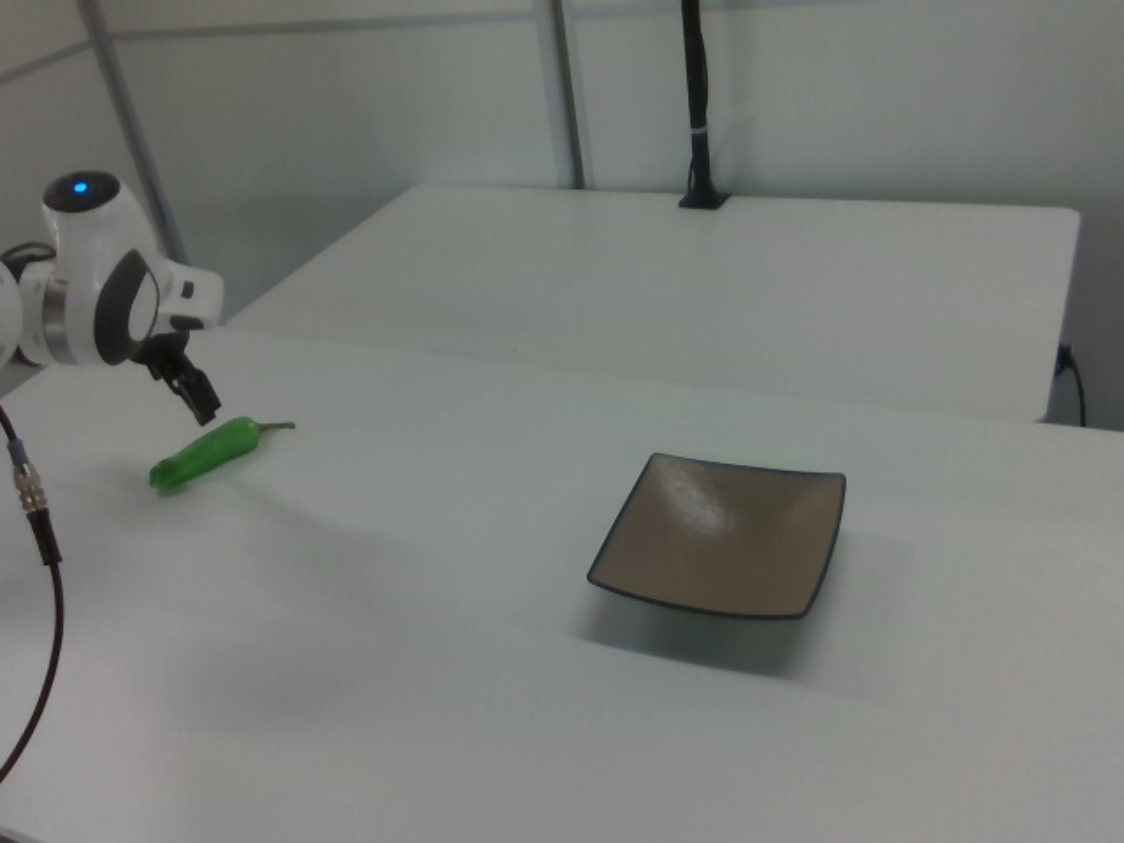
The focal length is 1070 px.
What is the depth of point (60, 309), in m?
0.97
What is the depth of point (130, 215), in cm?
101.7
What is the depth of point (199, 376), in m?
1.19
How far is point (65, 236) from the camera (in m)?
0.98
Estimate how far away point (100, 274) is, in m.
0.98
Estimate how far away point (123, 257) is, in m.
1.01
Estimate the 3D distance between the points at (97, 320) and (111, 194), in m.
0.12
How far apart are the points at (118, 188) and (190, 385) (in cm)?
25.0
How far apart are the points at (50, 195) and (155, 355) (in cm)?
22.0
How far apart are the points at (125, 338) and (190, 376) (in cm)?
18.8
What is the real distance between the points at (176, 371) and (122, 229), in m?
0.22
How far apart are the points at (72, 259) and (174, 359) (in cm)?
21.8
